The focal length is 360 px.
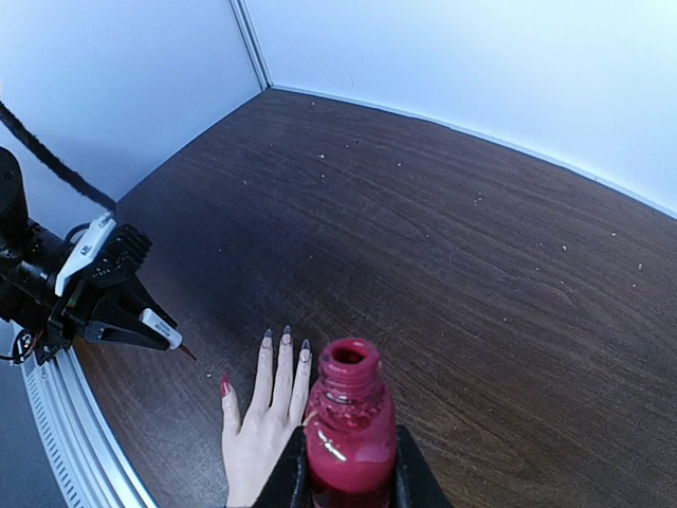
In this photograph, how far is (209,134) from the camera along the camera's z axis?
767mm

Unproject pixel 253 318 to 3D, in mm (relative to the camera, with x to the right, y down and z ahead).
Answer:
(-110, 81, 426)

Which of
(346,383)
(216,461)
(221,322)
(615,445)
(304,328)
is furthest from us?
(221,322)

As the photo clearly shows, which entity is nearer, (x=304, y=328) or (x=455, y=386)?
(x=455, y=386)

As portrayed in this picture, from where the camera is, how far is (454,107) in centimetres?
58.4

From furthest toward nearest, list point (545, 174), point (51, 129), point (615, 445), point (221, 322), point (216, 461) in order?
1. point (51, 129)
2. point (545, 174)
3. point (221, 322)
4. point (216, 461)
5. point (615, 445)

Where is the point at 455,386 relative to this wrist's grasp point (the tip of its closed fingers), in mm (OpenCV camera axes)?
(109, 79, 235)

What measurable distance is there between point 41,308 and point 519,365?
2.372ft

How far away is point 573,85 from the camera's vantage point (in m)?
0.405

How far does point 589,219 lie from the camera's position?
41.4cm

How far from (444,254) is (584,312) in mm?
185

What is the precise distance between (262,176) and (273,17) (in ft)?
1.390

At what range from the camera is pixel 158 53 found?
2.123 ft

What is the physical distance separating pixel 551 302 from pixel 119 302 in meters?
0.432

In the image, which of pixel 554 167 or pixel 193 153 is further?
pixel 193 153

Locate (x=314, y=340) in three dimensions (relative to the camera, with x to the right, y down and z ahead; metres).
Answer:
(-0.032, 0.098, 0.391)

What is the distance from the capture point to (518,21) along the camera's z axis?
397 mm

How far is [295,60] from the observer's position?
76.6 cm

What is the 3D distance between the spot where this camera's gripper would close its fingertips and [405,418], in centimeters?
25.6

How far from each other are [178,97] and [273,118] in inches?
9.82

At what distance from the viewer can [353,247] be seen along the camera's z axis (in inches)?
18.33

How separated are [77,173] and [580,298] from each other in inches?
36.18

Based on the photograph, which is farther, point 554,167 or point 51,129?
point 51,129

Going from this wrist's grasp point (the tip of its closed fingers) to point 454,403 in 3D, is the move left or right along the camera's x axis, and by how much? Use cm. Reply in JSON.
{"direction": "right", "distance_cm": 10.6}

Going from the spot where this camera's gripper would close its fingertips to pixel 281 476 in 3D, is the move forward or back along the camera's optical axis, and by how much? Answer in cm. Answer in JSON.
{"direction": "back", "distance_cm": 2.8}

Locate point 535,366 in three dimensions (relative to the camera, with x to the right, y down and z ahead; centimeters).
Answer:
(19.6, 11.7, 31.8)

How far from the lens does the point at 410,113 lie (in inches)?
25.59
